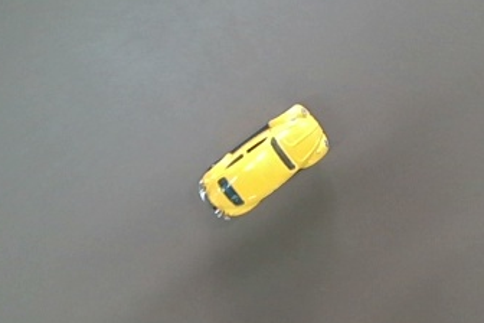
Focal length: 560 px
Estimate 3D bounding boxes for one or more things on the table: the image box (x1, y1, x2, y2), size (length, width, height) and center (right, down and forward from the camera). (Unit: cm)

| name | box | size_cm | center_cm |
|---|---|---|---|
| yellow toy car | [199, 104, 328, 219] | [10.6, 4.5, 3.4] | [1.7, 0.1, 44.8] |

